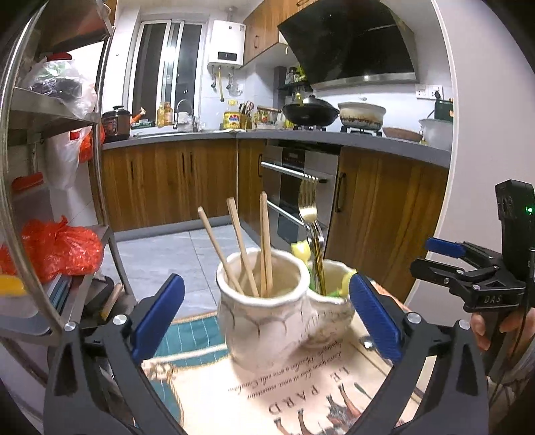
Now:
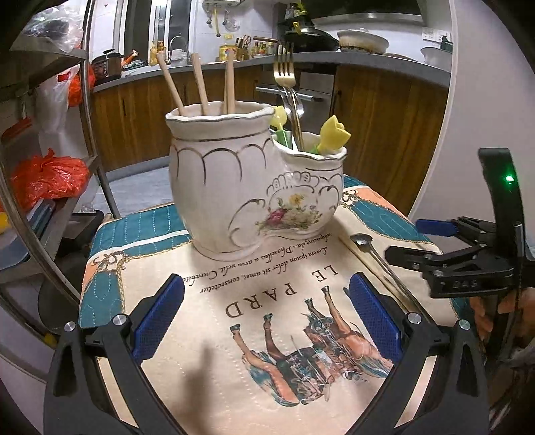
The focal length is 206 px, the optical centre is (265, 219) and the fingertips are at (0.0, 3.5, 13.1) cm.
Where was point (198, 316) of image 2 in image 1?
[249, 415]
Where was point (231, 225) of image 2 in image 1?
[274, 359]
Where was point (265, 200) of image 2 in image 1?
[300, 340]
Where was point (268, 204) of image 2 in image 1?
[301, 340]
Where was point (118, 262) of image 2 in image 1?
[167, 371]
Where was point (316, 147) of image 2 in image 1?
[338, 292]
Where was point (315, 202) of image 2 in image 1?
[334, 329]
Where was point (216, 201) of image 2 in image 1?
[266, 348]
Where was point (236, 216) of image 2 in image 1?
[279, 354]
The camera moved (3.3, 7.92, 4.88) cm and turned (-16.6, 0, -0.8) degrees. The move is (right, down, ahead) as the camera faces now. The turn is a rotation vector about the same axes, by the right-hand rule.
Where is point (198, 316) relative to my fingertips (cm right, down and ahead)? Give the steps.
In image 1: (249, 415)
Lens distortion: large, but it mostly cancels out here
Without the rotation = (249, 415) rotated by (16.6, 0, 0.8) degrees = (250, 324)
Shift in x = 250 − 198 = 52 px
Pixels from centre = 250 − 265 = -15 px
Depth = (focal length × move right − pixels from centre × move ahead) / shift = (206 × 3.3 − (-15) × 4.88) / 52 = (679.8 − (-73.2)) / 52 = 753 / 52 = 14.5 cm
Right of the camera ≈ -5.3 cm
Down from the camera ≈ 7.7 cm
From the fingertips = (right, down, depth) − fingertips = (-5.3, 7.7, 14.5) − (0.0, 3.5, 13.1) = (-5.3, 4.2, 1.4) cm
Would the fingertips close on that exact spot? no
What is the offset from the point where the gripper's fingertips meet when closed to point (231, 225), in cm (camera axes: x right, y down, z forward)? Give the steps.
In image 1: (274, 359)
Lens distortion: too large to triangulate
Depth by eye ≈ 15.3 cm
Right of the camera = (x − centre x) × depth / focal length = (231 − 265) × 15.3 / 206 = -2.5 cm
Down from the camera = (y − centre y) × depth / focal length = (225 − 219) × 15.3 / 206 = 0.4 cm
From the fingertips = (right, down, depth) − fingertips = (-2.5, 0.4, 15.3) − (0.0, 3.5, 13.1) = (-2.5, -3.1, 2.2) cm
Would the fingertips close on that exact spot? no
